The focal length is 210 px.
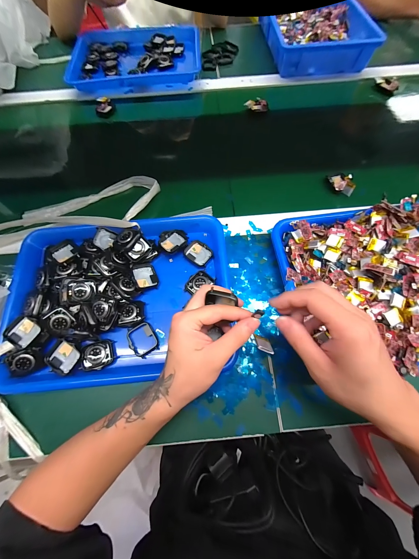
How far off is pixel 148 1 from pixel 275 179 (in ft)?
2.346

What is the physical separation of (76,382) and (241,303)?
9.79 inches

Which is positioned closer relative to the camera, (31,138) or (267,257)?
(267,257)

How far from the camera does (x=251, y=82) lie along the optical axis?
544mm

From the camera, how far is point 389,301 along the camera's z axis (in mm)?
277

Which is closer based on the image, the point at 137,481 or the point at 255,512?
the point at 255,512

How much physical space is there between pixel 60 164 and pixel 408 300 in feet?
3.210

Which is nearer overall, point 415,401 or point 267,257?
point 415,401

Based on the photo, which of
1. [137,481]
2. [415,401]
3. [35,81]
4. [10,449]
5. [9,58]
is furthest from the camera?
[137,481]

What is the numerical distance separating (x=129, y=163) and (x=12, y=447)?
5.105 ft

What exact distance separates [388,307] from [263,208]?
0.355 m

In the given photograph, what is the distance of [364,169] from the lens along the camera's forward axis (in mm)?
1233

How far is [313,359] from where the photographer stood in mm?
195

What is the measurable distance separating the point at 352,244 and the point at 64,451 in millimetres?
453

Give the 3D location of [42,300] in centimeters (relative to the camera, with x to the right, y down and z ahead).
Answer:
(-25.0, 3.1, 31.5)

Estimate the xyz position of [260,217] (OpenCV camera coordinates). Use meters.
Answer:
(0.095, -0.117, 0.395)

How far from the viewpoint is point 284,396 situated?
0.290m

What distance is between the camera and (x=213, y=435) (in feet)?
0.911

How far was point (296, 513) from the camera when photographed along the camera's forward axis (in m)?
0.307

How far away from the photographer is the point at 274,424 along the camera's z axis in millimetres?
281

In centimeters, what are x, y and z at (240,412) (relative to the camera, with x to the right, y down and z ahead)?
(4.2, 18.1, 28.6)

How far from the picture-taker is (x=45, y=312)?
0.311 metres

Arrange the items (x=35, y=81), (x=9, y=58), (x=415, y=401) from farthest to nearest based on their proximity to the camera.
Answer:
(x=35, y=81) → (x=9, y=58) → (x=415, y=401)
